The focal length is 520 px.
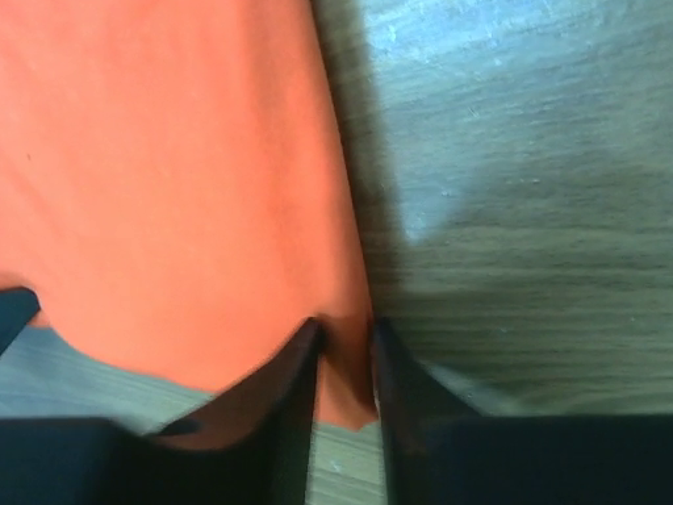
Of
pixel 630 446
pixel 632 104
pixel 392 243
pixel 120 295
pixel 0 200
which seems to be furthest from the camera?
pixel 0 200

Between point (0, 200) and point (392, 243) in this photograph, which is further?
point (0, 200)

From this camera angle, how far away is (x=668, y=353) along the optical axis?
105 mm

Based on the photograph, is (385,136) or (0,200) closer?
(385,136)

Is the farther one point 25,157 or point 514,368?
point 25,157

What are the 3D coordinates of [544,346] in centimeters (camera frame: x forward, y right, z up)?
(12.2, 5.1, -2.3)

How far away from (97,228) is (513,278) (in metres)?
0.147

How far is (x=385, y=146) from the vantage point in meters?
0.127

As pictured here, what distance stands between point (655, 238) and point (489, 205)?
0.035 metres

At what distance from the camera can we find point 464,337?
134 millimetres

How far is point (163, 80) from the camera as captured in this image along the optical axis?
0.145 m

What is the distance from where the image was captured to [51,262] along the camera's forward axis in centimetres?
22.1

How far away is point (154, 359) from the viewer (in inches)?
7.89

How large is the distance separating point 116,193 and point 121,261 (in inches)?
1.03

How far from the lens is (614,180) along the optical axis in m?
0.099

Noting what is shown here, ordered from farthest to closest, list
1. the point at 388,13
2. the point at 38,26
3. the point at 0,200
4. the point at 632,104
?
the point at 0,200 → the point at 38,26 → the point at 388,13 → the point at 632,104

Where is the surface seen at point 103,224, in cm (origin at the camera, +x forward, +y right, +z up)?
(18.9, -8.3, 1.0)

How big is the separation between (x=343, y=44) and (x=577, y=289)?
0.257ft

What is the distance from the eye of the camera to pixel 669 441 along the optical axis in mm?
31

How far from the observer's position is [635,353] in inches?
4.30

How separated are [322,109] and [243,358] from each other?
86mm

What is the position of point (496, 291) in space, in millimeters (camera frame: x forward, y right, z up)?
(124, 39, -9)

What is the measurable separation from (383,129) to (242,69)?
37mm
